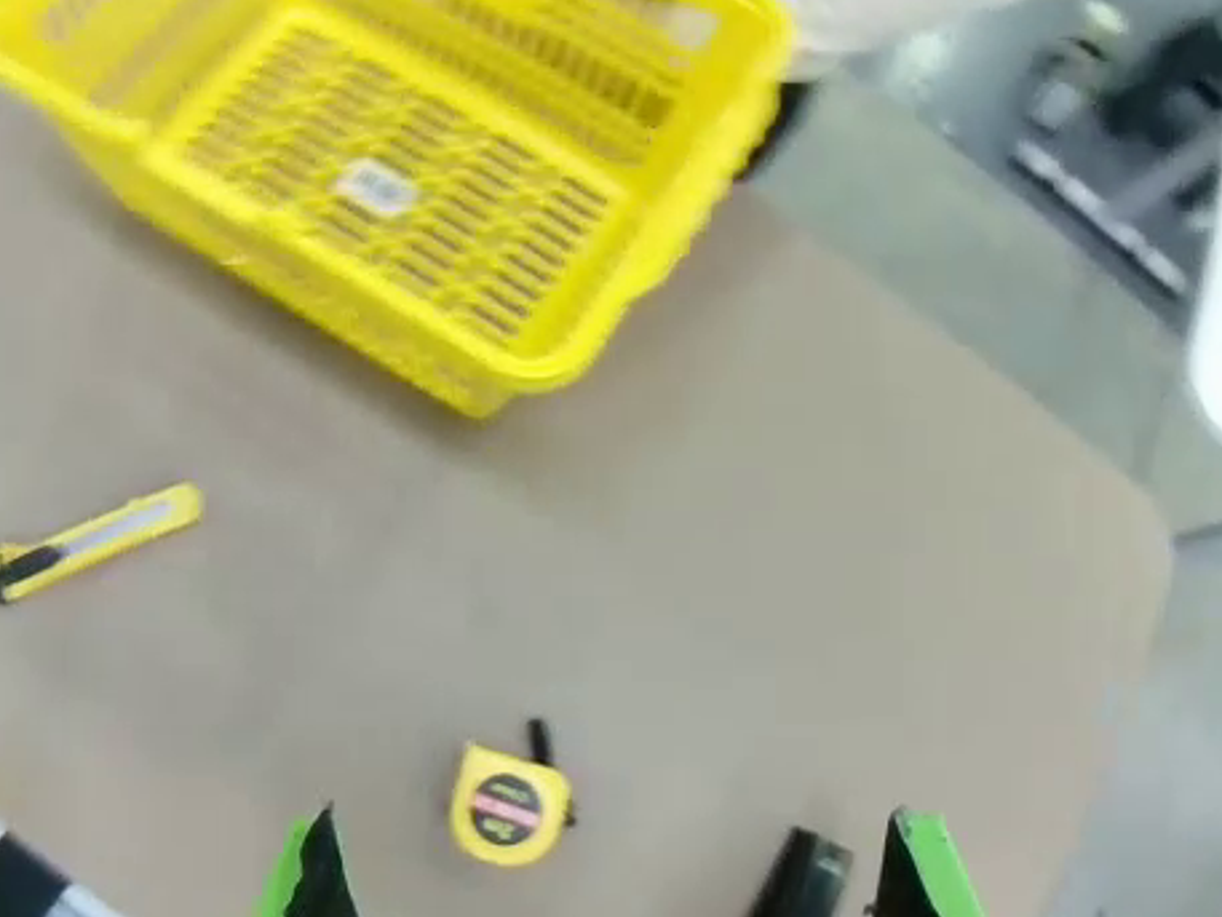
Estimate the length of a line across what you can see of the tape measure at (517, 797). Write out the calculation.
Real span ≈ 6.6 cm
Edges: (451, 822), (566, 779)
Span in pixels = √((566 − 451)² + (822 − 779)²) = 123 px
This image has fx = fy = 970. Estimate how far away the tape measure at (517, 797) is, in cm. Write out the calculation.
Distance from the camera = focal length × real span ÷ span in pixels = 970 × 6.6 ÷ 123 = 52.0 cm
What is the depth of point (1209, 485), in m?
1.822
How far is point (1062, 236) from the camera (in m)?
1.840
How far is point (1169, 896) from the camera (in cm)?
160.0
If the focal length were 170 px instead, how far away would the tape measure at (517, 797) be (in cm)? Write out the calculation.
Distance from the camera = focal length × real span ÷ span in pixels = 170 × 6.6 ÷ 123 = 9.1 cm
